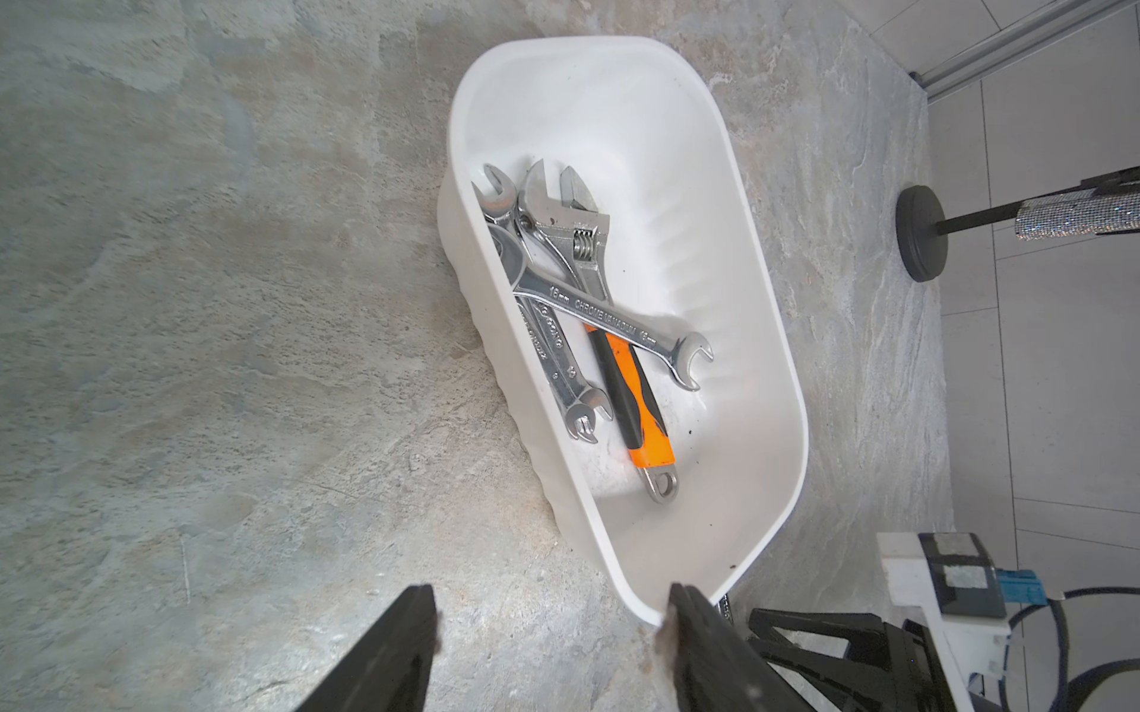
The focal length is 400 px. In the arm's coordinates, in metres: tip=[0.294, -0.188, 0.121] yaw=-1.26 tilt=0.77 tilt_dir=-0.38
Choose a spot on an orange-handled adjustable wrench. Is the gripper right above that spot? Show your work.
Orange-handled adjustable wrench: pixel (645, 425)
Spot straight below the gripper: (436, 506)
Offset right in the picture ≈ 0.116 m
Offset up in the picture ≈ 0.033 m
Picture right, in the arm's axes = (cos(yaw), sin(yaw)) = (cos(-1.26), sin(-1.26)) = (0.306, -0.952)
Picture up, in the arm's axes = (-sin(yaw), cos(yaw)) = (0.952, 0.306)
Move = offset right * picture right + offset up * picture up = 0.116 * (0.306, -0.952) + 0.033 * (0.952, 0.306) = (0.067, -0.100) m
Goal = tip + move = (0.294, -0.188) + (0.067, -0.100) = (0.361, -0.288) m
Length of the move = sqrt(0.067^2 + (-0.100)^2) = 0.120 m
Lined up (within 0.02 m)? 0.120 >= 0.02, so no
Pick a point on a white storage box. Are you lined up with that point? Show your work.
White storage box: pixel (616, 110)
Spot straight below the gripper: (436, 506)
Offset right in the picture ≈ 0.080 m
Offset up in the picture ≈ 0.192 m
Picture right, in the arm's axes = (cos(yaw), sin(yaw)) = (cos(-1.26), sin(-1.26)) = (0.306, -0.952)
Picture up, in the arm's axes = (-sin(yaw), cos(yaw)) = (0.952, 0.306)
Move = offset right * picture right + offset up * picture up = 0.080 * (0.306, -0.952) + 0.192 * (0.952, 0.306) = (0.207, -0.017) m
Goal = tip + move = (0.294, -0.188) + (0.207, -0.017) = (0.501, -0.205) m
Length of the move = sqrt(0.207^2 + (-0.017)^2) = 0.208 m
Lined up (within 0.02 m)? 0.208 >= 0.02, so no
